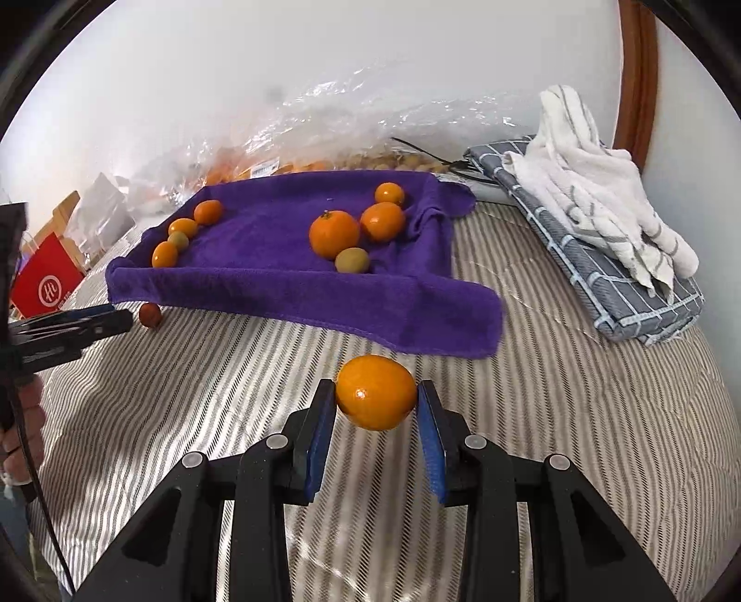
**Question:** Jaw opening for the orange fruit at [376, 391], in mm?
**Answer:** That'd be about 32 millimeters.

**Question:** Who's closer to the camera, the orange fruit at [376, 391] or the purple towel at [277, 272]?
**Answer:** The orange fruit, it seems.

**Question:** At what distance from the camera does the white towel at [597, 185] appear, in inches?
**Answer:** Depth: 7.1 inches.

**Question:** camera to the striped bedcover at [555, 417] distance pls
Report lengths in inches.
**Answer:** About 5.2 inches from the camera.

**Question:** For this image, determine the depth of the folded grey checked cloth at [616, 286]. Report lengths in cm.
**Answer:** 16.4 centimeters or so.

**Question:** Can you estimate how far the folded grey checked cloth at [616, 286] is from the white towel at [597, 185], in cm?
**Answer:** I get 9.8 centimeters.

